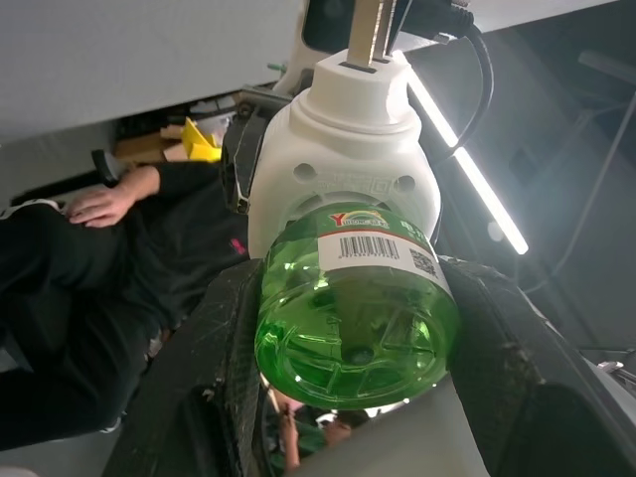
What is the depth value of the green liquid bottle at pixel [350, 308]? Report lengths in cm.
About 7.7cm.
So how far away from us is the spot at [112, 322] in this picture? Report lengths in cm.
About 90.2cm.
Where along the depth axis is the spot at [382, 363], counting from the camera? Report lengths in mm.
About 87mm.
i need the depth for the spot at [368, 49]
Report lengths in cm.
About 10.4cm.
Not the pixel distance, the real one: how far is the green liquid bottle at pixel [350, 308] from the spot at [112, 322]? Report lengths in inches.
About 38.3in.
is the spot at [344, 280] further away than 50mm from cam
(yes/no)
Yes.
